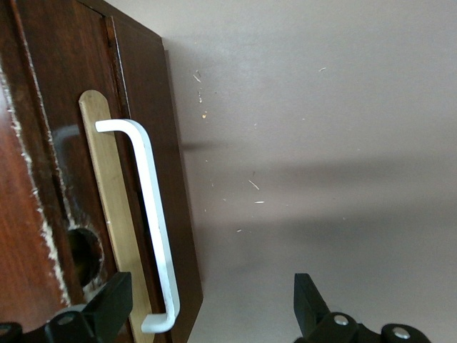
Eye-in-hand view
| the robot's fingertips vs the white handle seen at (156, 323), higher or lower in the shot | higher |
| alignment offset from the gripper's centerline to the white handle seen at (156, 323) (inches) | 2 to the left, 2 down |
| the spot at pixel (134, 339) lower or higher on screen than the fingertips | lower |
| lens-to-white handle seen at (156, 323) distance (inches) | 9 |
